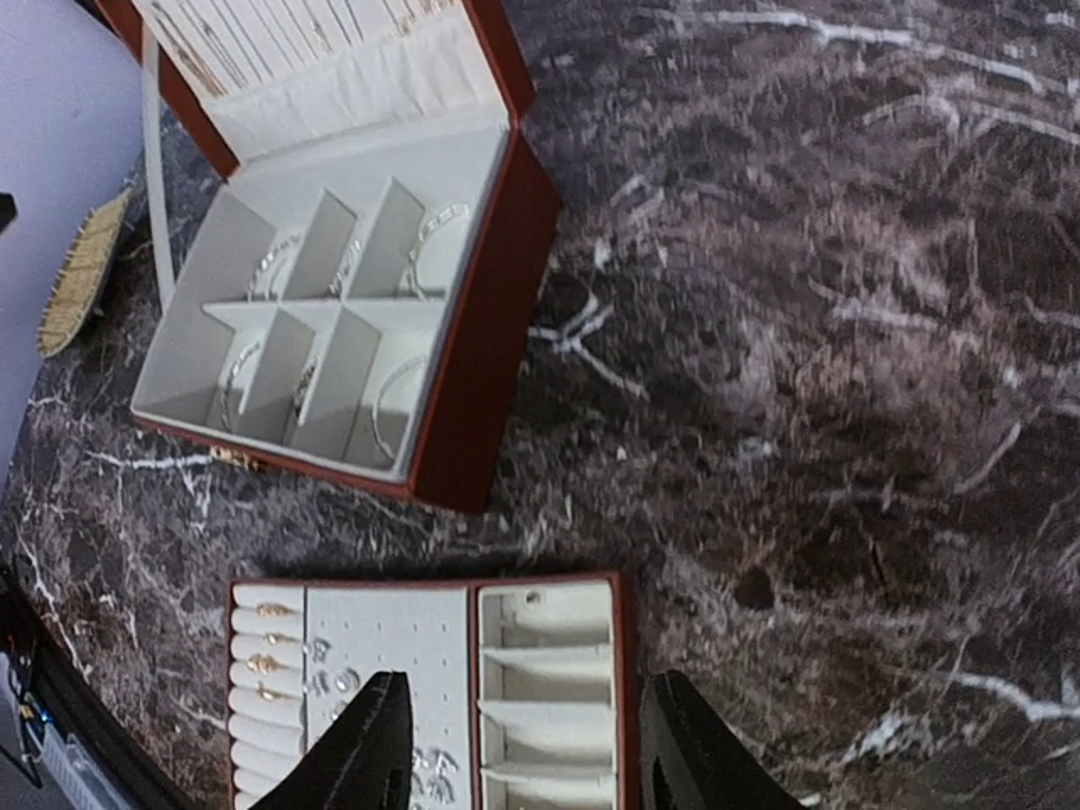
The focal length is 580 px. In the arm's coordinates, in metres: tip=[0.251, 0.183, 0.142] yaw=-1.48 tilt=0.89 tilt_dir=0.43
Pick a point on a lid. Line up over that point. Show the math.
Lid: pixel (264, 76)
Spot straight below the gripper: (655, 655)
Gap right in the image ~ -0.171 m
Gap up in the image ~ 0.294 m
Image right, in the arm's axes = (cos(yaw), sin(yaw)) = (cos(-1.48), sin(-1.48)) = (0.091, -0.996)
Image up, in the arm's axes = (-sin(yaw), cos(yaw)) = (0.996, 0.091)
Move = gap right * image right + gap up * image up = -0.171 * (0.091, -0.996) + 0.294 * (0.996, 0.091) = (0.277, 0.197) m
New position = tip + move = (0.251, 0.183) + (0.277, 0.197) = (0.528, 0.380) m
Distance to move = sqrt(0.277**2 + 0.197**2) = 0.340 m
Lined up already (within 0.02 m)? 0.340 >= 0.02, so no
